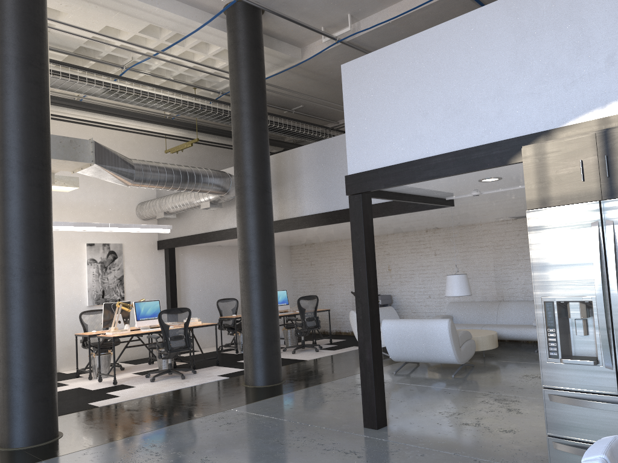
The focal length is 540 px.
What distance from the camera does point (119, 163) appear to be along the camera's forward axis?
699cm

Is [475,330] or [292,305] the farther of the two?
[292,305]

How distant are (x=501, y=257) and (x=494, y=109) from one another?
6539mm

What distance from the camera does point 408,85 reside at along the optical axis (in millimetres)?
4723

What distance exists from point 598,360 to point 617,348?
0.13 m

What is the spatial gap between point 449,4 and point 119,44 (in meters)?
4.99

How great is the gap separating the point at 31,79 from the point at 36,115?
1.19 ft

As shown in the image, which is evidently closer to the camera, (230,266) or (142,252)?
(142,252)

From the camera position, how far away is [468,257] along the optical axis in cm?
1065

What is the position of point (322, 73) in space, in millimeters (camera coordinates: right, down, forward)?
(252, -3084, 9935)

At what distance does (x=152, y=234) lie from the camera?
36.8 ft

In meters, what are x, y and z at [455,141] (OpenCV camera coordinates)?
(1.21, -0.81, 4.40)

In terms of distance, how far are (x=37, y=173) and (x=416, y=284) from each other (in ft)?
26.5

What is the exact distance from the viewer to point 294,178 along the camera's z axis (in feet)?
28.0

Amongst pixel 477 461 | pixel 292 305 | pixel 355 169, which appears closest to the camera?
pixel 477 461

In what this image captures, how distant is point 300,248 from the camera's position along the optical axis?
13856 millimetres

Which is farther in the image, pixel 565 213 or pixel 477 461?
pixel 477 461

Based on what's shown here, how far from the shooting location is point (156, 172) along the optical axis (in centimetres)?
741

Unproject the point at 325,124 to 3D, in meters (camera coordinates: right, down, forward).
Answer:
(0.41, -2.86, 13.26)

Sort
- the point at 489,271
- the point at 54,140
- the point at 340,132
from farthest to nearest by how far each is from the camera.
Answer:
the point at 340,132
the point at 489,271
the point at 54,140

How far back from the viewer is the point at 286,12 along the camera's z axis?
803 centimetres

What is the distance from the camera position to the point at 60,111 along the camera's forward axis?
907 centimetres

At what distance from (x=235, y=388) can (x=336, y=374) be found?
4.99 feet
